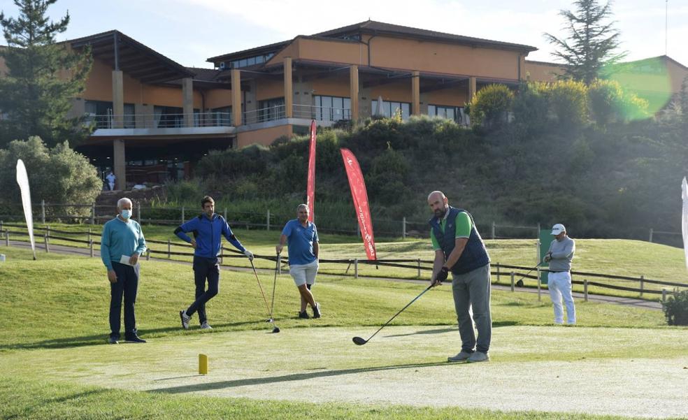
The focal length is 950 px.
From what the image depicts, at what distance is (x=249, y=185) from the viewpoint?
178 ft

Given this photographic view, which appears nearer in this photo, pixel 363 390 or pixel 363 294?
pixel 363 390

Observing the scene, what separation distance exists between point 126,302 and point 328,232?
111 feet

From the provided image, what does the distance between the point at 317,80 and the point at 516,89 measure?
56.5ft

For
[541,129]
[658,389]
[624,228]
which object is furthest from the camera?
[541,129]

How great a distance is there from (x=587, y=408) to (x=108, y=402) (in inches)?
155

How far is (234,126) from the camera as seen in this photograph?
64062 millimetres

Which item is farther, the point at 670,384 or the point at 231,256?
the point at 231,256

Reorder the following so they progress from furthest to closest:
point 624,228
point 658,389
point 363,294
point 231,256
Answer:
1. point 624,228
2. point 231,256
3. point 363,294
4. point 658,389

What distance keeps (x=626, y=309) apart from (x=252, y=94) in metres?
46.7

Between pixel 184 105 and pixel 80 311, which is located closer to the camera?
pixel 80 311

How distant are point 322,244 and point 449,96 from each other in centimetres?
3422

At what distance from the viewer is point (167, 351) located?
12508 mm

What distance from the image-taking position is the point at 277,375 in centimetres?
957

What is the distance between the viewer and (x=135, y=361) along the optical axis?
11320 millimetres

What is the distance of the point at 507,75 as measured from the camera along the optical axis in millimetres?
72438

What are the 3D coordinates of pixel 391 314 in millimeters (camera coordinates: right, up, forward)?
(931, -2055, 18797)

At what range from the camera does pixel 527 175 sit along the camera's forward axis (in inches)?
2260

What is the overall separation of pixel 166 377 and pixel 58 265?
39.6 feet

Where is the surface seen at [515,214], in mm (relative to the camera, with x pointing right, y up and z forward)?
(9188, -262, 51000)

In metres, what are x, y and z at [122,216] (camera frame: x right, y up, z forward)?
(-3.20, -0.09, 13.73)

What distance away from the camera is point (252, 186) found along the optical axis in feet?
178

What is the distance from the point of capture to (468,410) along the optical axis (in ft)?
23.2
